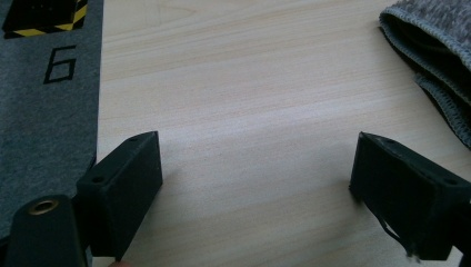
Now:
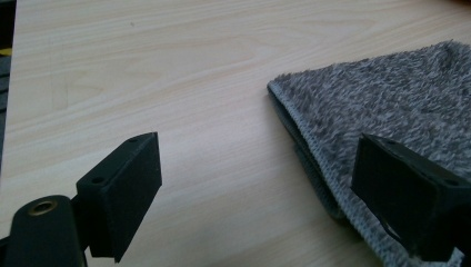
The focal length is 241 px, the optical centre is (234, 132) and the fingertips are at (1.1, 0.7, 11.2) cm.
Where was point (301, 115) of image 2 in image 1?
[443, 30]
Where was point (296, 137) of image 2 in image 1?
[423, 64]
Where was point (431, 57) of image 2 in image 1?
out of view
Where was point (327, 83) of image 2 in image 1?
[468, 5]
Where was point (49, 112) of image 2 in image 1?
[143, 28]
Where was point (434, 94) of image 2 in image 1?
out of view
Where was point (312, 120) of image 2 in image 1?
[460, 36]
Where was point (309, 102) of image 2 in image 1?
[450, 20]
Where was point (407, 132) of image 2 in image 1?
out of view
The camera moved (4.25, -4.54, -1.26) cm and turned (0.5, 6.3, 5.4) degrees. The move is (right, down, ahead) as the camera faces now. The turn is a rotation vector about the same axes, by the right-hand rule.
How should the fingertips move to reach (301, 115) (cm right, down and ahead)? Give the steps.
Same point in image 1: (443, 30)
Lens distortion: small
With the camera's turn undone = (443, 30) rotated by (-0.5, -6.3, -5.4) degrees = (391, 24)
Disparity in y = 24 − 115 = -91 px
Pixels from centre = 24 − 132 = -108 px
Depth = (focal length × move down − pixels from centre × move ahead) / disparity = (241 × (-4.54) − (-108) × (-1.26)) / (-91) = (-1094.14 − 136.08) / (-91) = -1230.22 / (-91) = 13.5 cm
Right of the camera = (x − centre x) × depth / focal length = (301 − 234) × 13.5 / 241 = 3.8 cm
Down from the camera = (y − centre y) × depth / focal length = (115 − 132) × 13.5 / 241 = -1.0 cm
Offset = (right, down, depth) − fingertips = (3.8, -1.0, 13.5) − (1.1, 0.7, 11.2) = (2.7, -1.7, 2.3) cm
If I closed now, would that point be between the fingertips? no
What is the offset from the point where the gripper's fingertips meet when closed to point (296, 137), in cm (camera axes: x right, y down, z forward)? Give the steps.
Same point in image 1: (423, 64)
Lens distortion: small
With the camera's turn undone = (423, 64) rotated by (-0.5, -6.3, -5.4) degrees = (377, 56)
Disparity in x = 377 − 296 = 81 px
Pixels from centre = 377 − 234 = 143 px
Depth = (focal length × move right − pixels from centre × move ahead) / disparity = (241 × 4.25 − 143 × (-1.26)) / 81 = (1024.25 − (-180.18)) / 81 = 1204.43 / 81 = 14.9 cm
Right of the camera = (x − centre x) × depth / focal length = (296 − 234) × 14.9 / 241 = 3.8 cm
Down from the camera = (y − centre y) × depth / focal length = (137 − 132) × 14.9 / 241 = 0.3 cm
Offset = (right, down, depth) − fingertips = (3.8, 0.3, 14.9) − (1.1, 0.7, 11.2) = (2.7, -0.4, 3.7) cm
If I closed now, would that point be between the fingertips? no
